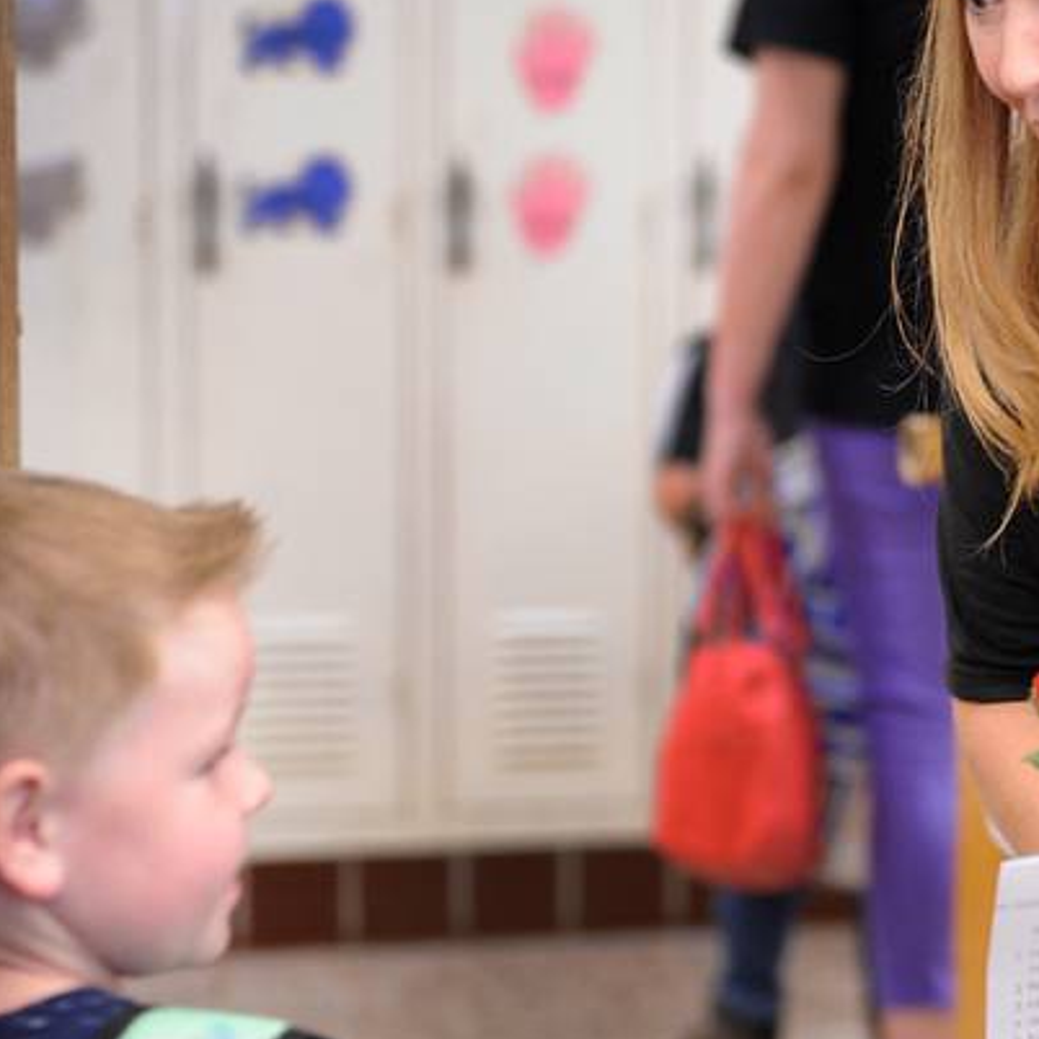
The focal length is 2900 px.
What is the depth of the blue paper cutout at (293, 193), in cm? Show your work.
Opposite edges: (240, 195), (354, 195)
Physical span ≈ 18.1 cm
Span in the image = 354 − 240 = 114 px
Depth = focal length × physical span ÷ span in the image = 2900 × 18.1 ÷ 114 = 460.4 cm
